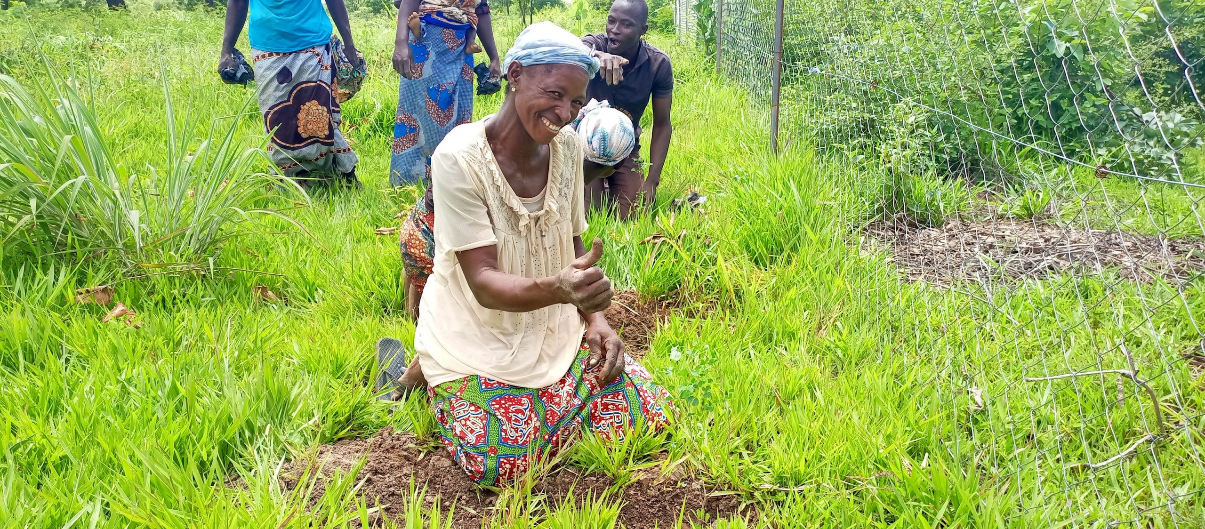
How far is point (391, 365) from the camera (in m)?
2.748
